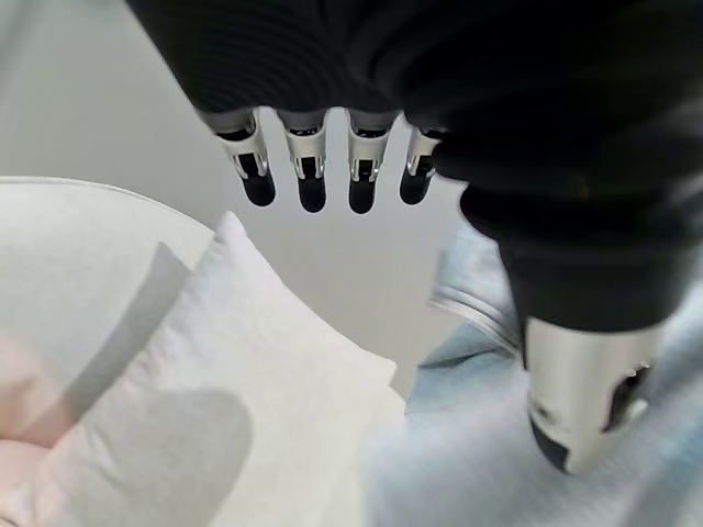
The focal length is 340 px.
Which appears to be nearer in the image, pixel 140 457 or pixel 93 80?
pixel 140 457

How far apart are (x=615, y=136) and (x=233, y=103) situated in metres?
0.07

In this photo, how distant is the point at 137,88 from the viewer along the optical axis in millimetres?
540

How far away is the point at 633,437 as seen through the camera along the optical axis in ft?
0.54

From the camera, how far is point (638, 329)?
0.07 metres

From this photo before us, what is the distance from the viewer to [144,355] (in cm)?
38.0

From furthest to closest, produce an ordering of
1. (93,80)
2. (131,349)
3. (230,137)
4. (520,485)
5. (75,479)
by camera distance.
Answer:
(93,80) → (131,349) → (75,479) → (520,485) → (230,137)

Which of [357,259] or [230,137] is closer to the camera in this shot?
[230,137]

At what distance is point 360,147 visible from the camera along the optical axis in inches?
6.69

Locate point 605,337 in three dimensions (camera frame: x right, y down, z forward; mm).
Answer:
(49, 11, 69)

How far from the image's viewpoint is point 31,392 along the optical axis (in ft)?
1.13

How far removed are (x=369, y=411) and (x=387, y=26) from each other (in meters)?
0.47

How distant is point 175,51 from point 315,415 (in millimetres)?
404

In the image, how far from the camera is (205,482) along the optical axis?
345 mm

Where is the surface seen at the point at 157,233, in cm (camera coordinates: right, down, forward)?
(-24.6, -6.0, 42.3)

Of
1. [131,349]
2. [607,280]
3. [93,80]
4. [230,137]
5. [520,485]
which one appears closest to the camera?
[607,280]

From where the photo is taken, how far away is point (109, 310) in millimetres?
381

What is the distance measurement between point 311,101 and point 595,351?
0.08 meters

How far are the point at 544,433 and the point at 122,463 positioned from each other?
37.3 cm

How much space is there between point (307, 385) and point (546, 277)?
1.229ft

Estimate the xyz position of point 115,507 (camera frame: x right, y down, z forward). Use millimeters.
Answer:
(-227, 211, 322)

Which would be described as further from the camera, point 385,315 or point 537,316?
point 385,315

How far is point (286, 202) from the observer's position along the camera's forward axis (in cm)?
61.8
